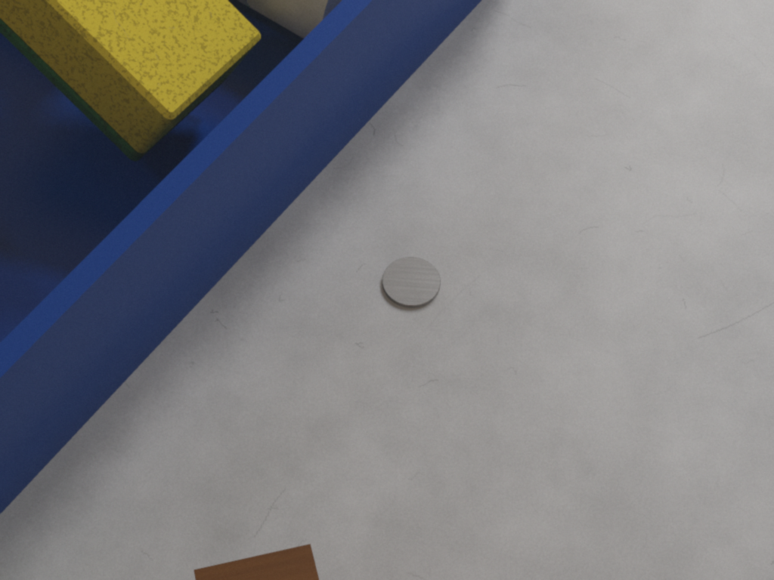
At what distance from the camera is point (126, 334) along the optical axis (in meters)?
0.625

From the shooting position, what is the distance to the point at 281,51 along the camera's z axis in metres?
0.732

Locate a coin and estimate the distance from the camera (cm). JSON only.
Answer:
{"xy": [411, 282], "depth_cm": 67.1}

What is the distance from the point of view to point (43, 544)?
60.9 cm

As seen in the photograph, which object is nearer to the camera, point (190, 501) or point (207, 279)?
point (190, 501)

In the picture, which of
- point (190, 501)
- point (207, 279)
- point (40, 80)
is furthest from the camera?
point (40, 80)

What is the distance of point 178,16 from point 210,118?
0.067 metres

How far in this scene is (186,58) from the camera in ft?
2.126

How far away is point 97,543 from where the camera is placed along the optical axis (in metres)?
0.610

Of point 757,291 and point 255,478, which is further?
point 757,291

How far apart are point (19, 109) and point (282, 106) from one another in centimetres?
13.8

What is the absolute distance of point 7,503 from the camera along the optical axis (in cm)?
61.5

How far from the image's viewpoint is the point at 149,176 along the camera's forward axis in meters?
0.694

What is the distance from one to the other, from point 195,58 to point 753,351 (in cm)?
24.4

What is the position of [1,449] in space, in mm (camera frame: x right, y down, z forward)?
(-134, 55, 588)

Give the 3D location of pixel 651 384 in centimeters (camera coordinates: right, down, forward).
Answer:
(10.2, 3.6, 65.1)

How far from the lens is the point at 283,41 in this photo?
2.411 ft

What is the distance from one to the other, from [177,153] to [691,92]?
22.2cm
